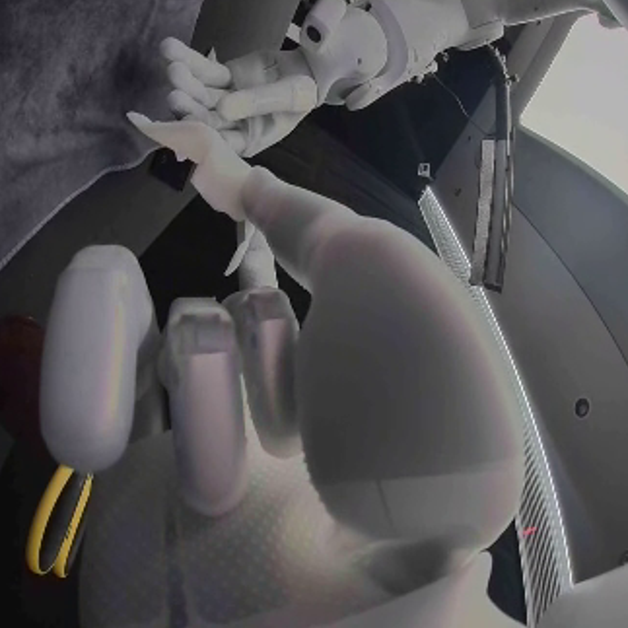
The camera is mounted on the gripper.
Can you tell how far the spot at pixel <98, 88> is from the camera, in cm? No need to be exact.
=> 13
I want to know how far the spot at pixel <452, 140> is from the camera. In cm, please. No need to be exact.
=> 236
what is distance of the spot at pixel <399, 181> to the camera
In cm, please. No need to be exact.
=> 265
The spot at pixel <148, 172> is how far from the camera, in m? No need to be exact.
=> 0.28
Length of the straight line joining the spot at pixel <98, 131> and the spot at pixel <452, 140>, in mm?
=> 3113
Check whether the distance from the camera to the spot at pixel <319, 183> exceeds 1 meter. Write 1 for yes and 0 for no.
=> 1
